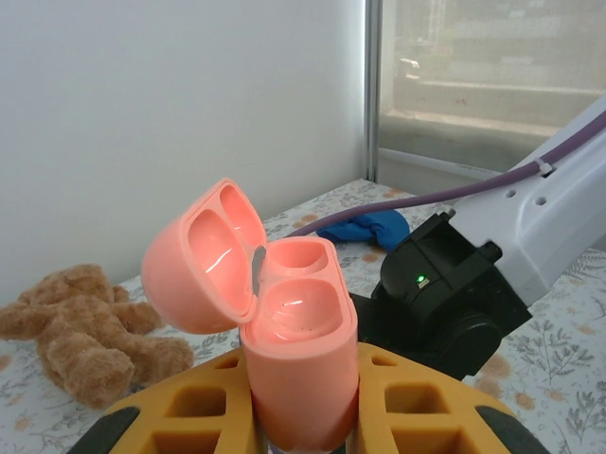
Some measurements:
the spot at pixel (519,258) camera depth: 20.5 cm
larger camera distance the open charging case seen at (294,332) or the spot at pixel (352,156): The spot at pixel (352,156)
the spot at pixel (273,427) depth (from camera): 6.8 cm
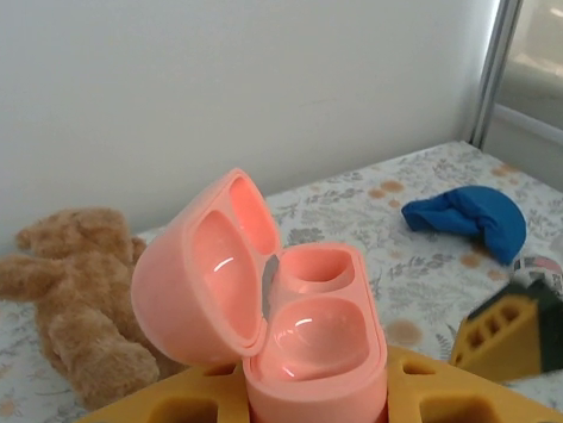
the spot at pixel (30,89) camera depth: 55.8 cm
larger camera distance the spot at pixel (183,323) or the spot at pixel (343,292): The spot at pixel (343,292)
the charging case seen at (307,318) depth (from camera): 8.0 cm
